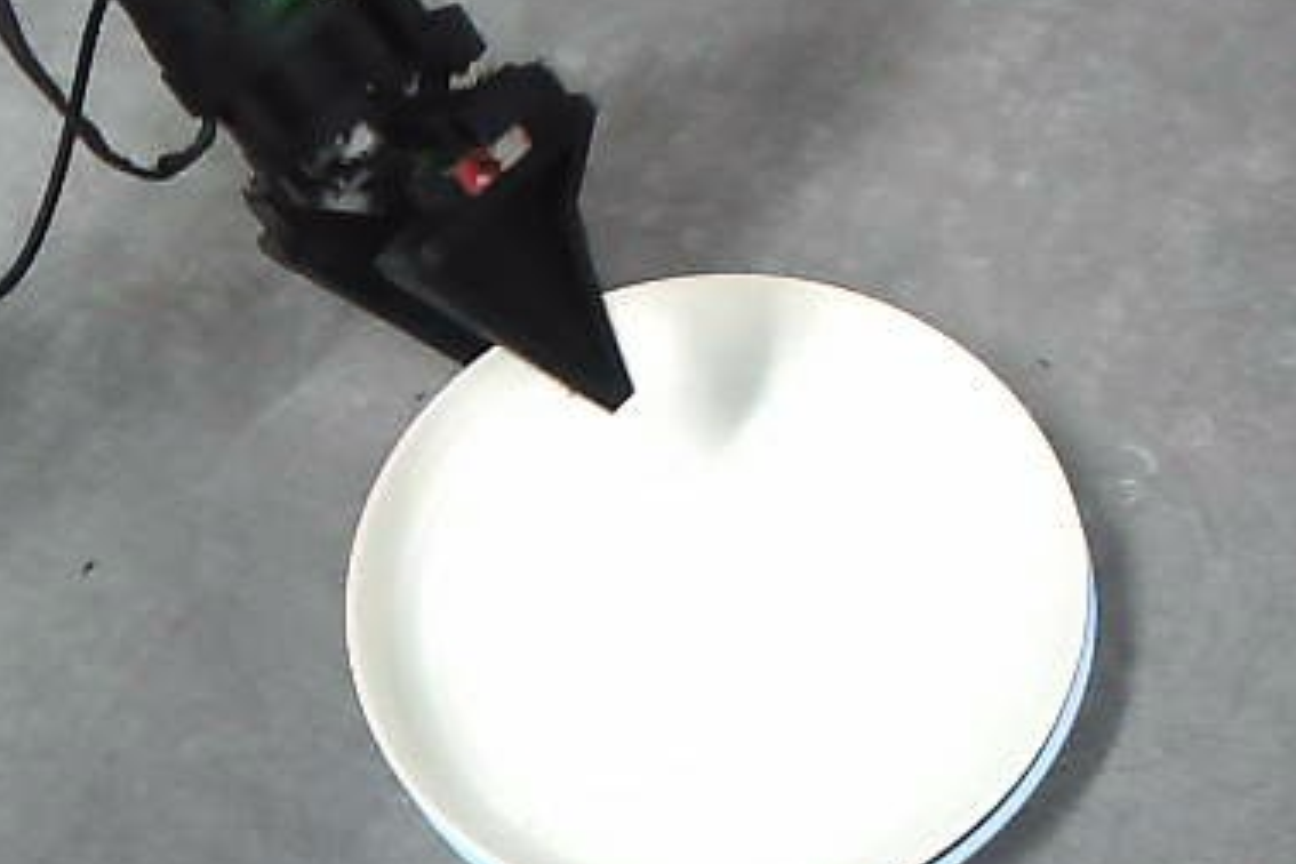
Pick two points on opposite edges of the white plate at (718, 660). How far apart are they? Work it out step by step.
Physical span ≈ 20.0 cm
Edges: (396, 771), (1050, 453)
Span in pixels = √((1050 - 396)² + (771 - 453)²) = 727 px
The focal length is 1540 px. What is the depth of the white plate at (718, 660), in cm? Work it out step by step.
Distance from the camera = focal length · physical span / span in pixels = 1540 · 20.0 / 727 = 42.4 cm
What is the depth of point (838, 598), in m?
0.445
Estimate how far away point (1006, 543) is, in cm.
43.1
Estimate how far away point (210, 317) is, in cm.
55.4
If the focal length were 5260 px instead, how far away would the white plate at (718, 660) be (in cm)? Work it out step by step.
Distance from the camera = focal length · physical span / span in pixels = 5260 · 20.0 / 727 = 144.7 cm
